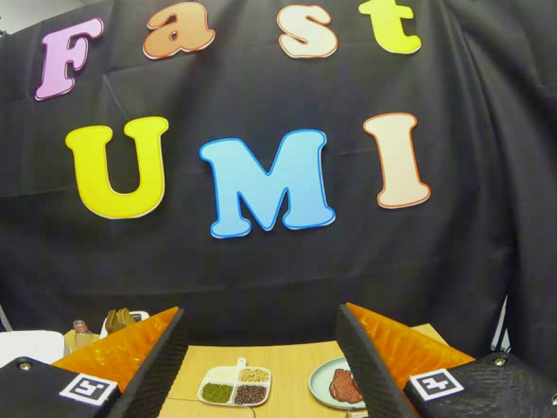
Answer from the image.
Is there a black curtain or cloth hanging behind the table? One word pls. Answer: Yes
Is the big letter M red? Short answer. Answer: No, it's blue.
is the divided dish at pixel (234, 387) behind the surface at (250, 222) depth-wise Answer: No.
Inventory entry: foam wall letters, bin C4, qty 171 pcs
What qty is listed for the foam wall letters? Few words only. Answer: 171 pcs
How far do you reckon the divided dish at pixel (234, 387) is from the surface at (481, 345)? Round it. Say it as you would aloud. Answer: Eighty-two centimetres.
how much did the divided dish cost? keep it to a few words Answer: Can't tell from the photo.
